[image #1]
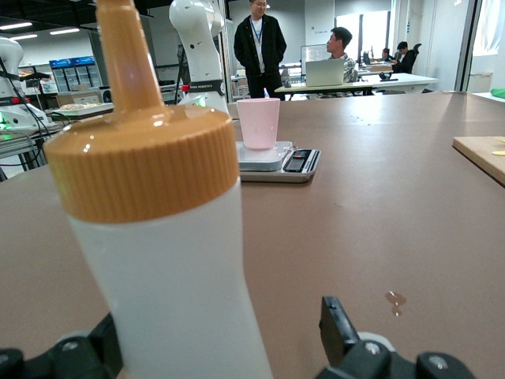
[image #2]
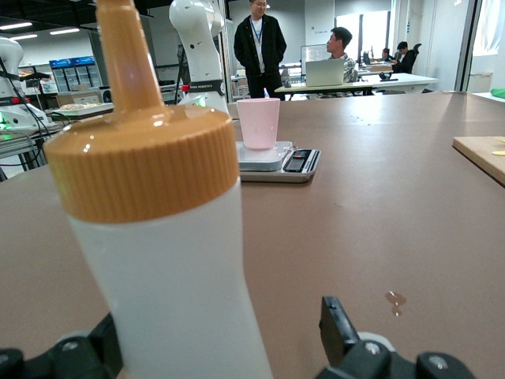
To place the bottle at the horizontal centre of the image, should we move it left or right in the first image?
right
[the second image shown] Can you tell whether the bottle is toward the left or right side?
left
